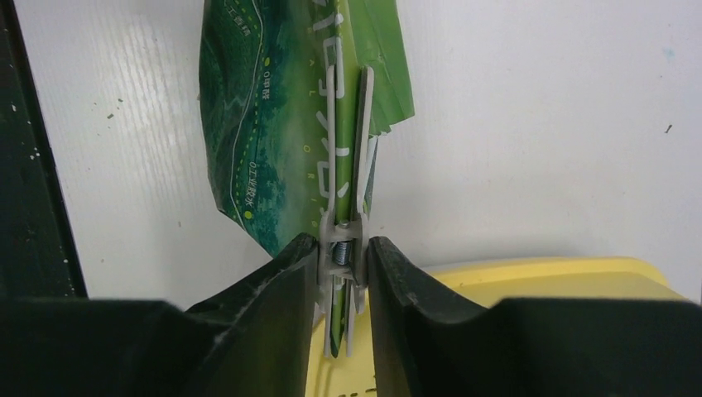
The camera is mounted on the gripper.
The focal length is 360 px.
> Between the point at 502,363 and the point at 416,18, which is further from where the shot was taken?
The point at 416,18
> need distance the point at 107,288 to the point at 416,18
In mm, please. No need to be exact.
360 mm
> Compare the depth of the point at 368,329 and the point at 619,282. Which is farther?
The point at 619,282
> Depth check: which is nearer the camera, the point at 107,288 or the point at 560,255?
The point at 107,288
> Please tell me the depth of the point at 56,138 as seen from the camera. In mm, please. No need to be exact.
273 mm
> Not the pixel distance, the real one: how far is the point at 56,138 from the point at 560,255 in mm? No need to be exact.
500 mm
